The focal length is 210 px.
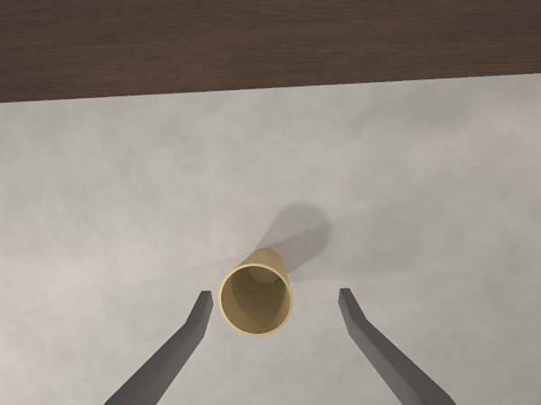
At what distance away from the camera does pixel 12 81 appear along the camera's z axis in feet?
4.536

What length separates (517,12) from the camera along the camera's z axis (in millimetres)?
1073

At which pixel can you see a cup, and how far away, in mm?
[257, 295], 309 mm

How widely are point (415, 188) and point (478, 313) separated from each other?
0.211m

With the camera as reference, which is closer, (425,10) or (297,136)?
(297,136)

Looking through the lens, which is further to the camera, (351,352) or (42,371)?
(42,371)

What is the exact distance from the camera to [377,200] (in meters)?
0.315

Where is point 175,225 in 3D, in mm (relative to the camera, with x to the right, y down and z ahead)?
(-155, 37, 349)

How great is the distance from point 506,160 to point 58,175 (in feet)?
2.289

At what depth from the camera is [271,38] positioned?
120.5cm

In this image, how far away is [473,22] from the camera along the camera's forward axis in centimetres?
109.7

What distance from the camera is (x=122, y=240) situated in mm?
360

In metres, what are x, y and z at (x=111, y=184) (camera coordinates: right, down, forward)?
(-0.263, -0.030, 0.354)

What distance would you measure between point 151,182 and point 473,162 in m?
0.488

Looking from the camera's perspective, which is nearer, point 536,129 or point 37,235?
point 536,129

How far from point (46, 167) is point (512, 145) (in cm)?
72.5

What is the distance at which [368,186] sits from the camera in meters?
0.314

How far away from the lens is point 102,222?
0.361 meters
